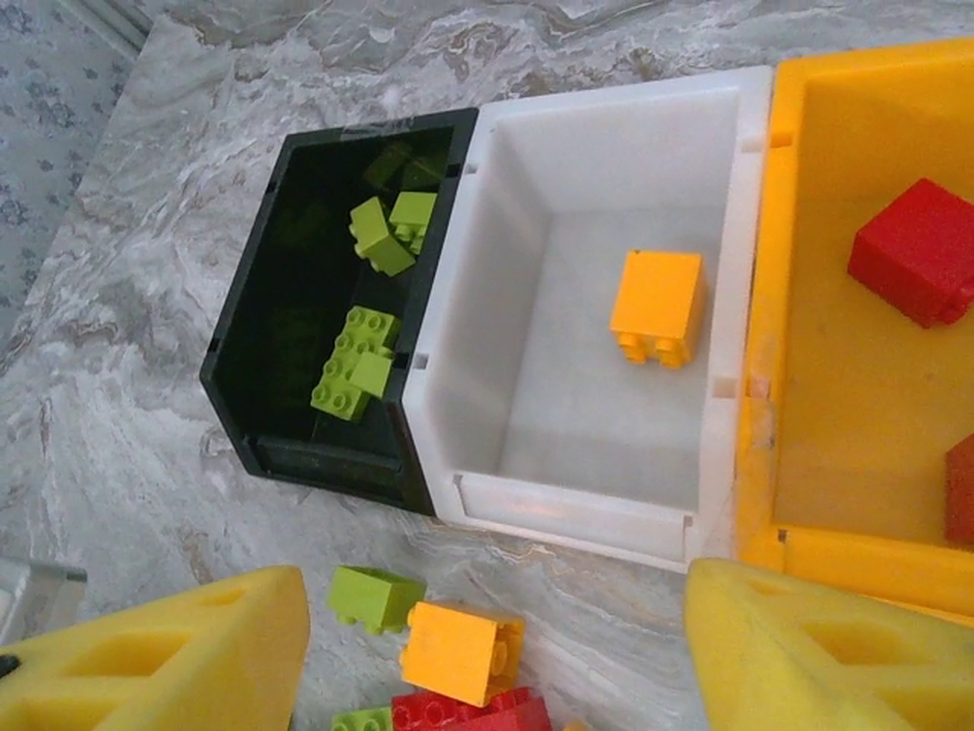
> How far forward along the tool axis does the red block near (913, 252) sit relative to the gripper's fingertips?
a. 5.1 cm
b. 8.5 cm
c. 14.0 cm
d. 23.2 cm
c
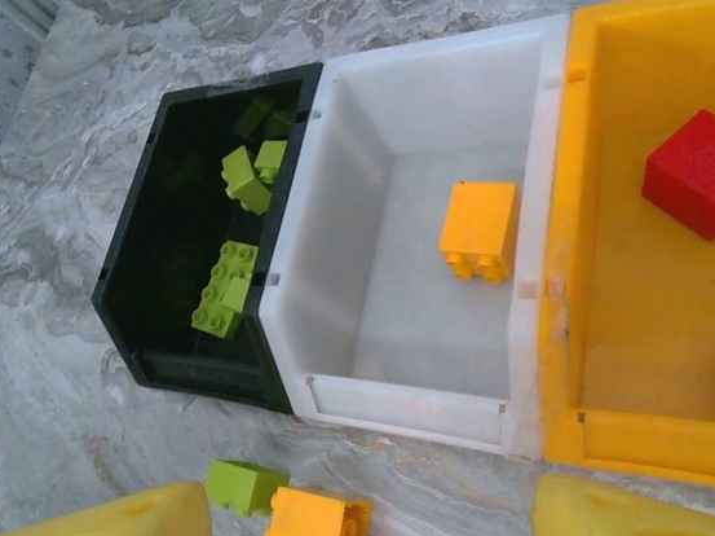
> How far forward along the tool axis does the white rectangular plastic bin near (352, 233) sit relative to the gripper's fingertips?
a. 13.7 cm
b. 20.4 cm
b
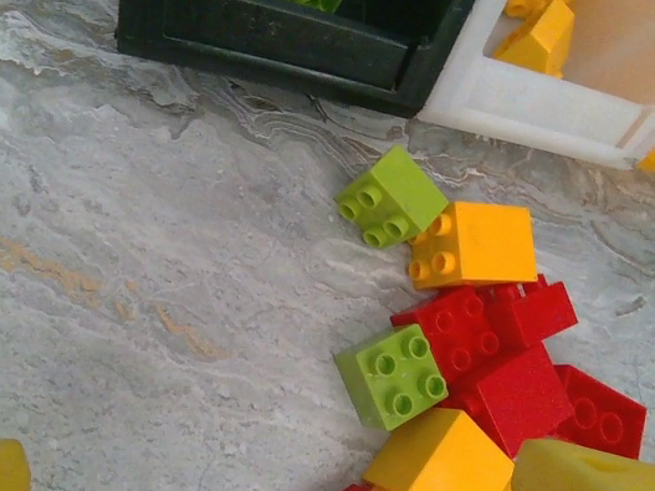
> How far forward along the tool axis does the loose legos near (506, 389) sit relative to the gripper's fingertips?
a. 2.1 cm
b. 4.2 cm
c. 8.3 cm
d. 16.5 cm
c
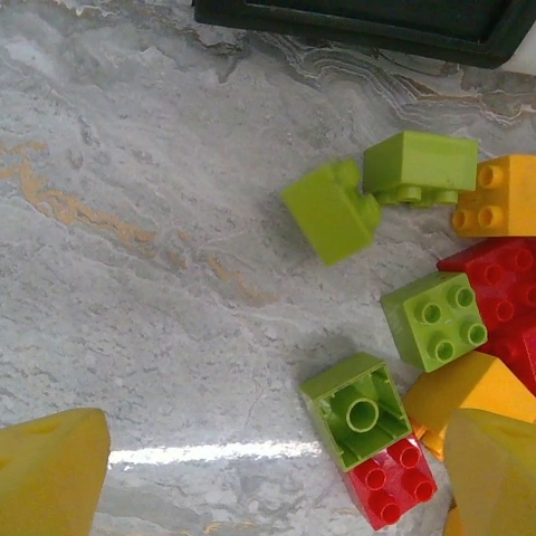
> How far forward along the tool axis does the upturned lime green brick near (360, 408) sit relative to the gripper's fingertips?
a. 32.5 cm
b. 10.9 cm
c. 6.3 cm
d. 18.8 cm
c
